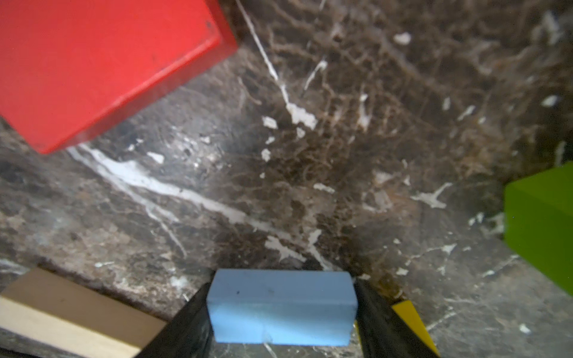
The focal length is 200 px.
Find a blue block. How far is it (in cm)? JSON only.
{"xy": [265, 306], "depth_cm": 8.0}
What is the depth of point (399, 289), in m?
0.097
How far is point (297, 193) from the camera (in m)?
0.076
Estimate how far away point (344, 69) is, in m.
0.059
